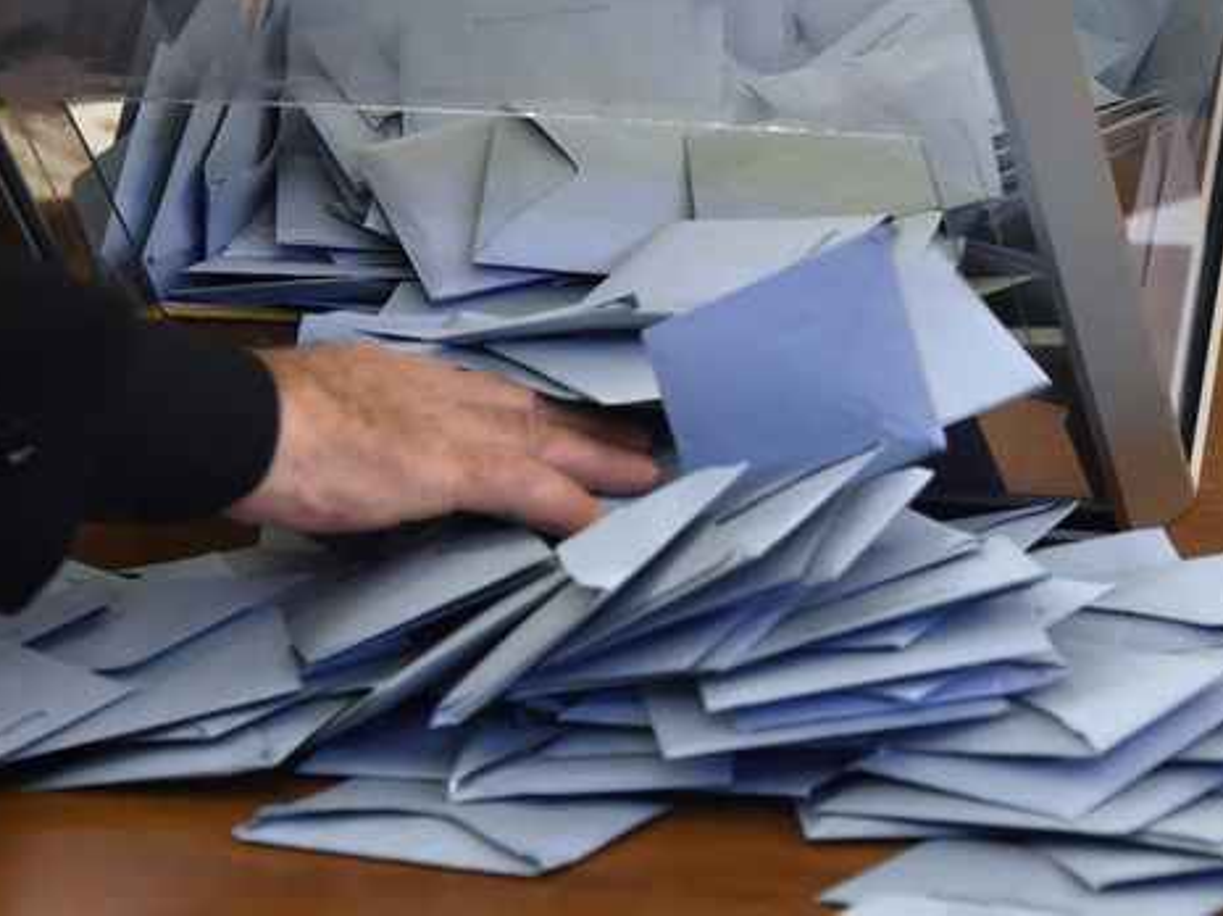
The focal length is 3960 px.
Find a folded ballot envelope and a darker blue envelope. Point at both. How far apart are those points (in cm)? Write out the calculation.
Folded ballot envelope: pixel (448, 827), depth: about 122.9 cm
Darker blue envelope: pixel (798, 367), depth: about 127.6 cm
Gap in the image plane: about 18.0 cm
Depth gap = 127.6 - 122.9 = 4.7 cm
Total distance = sqrt(gap in the image plane^2 + depth gap^2) = sqrt(18.0^2 + 4.7^2) = 18.6 cm
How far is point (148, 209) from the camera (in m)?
1.486
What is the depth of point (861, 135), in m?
1.365
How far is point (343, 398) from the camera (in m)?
1.291
